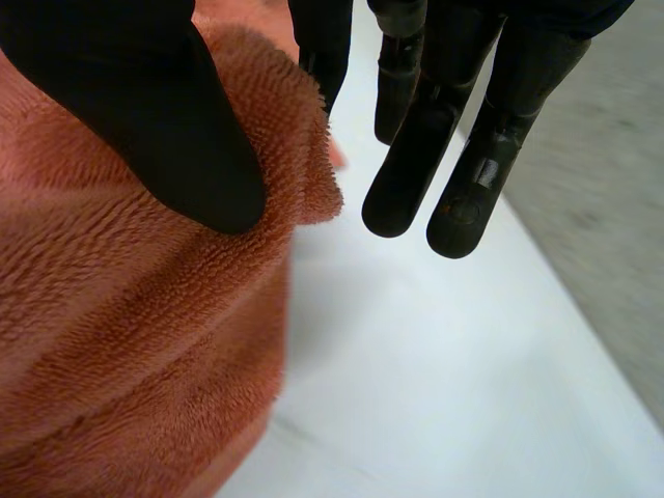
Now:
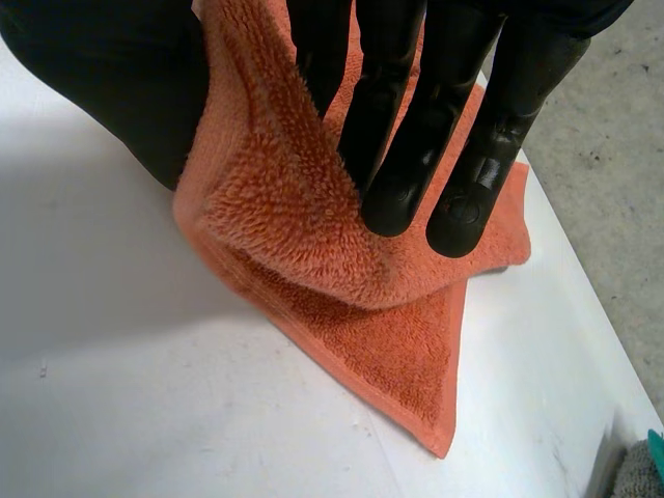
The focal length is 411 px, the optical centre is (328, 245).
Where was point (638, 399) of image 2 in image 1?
out of view
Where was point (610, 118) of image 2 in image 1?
[599, 176]
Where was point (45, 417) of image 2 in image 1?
out of view
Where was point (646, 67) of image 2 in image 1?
[629, 124]
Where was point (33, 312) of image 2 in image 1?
out of view
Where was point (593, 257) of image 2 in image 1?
[602, 321]
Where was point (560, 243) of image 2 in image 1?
[562, 310]
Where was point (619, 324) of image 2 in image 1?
[642, 394]
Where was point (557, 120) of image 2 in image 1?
[545, 180]
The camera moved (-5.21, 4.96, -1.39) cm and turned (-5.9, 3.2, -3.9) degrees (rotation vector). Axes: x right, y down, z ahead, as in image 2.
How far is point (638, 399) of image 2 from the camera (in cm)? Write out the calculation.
In image 1: out of view, so can't triangulate
Depth ≈ 50.9 cm
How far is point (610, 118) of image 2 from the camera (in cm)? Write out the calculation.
In image 1: (599, 176)
Lens distortion: small
Without the rotation = (599, 176) rotated by (5.9, -3.2, 3.9) degrees = (578, 153)
Parallax in y = 153 − 118 = 35 px
Pixels from centre = 153 − 245 = -92 px
Depth = (focal length × move down − pixels from centre × move ahead) ÷ parallax = (411 × 4.96 − (-92) × (-1.39)) ÷ 35 = (2038.56 − 127.88) ÷ 35 = 1910.68 ÷ 35 = 54.6 cm
